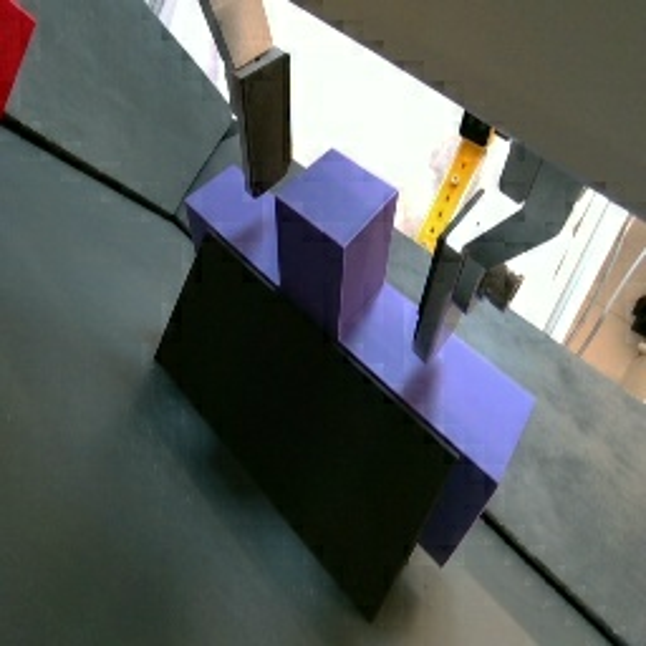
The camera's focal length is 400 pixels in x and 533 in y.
Query: Camera distance of the spot at pixel (79, 594)? Tell me briefly.
Result: Somewhere near 7.5 centimetres.
Query: How far does the camera sit from the spot at pixel (470, 137)? Tell me briefly.
Result: Roughly 53.2 centimetres.
Query: Length of the straight line joining the spot at pixel (79, 594) and the spot at pixel (304, 523)? Tell me briefly.
Result: Estimated: 7.7 centimetres.
Query: From where this photo was taken, how far away is the spot at pixel (485, 92)? Tell me briefly.
Result: I'd say 6.5 centimetres.
Query: the depth at the spot at pixel (112, 248)? Tell me briefly.
Result: It's about 26.0 centimetres away.
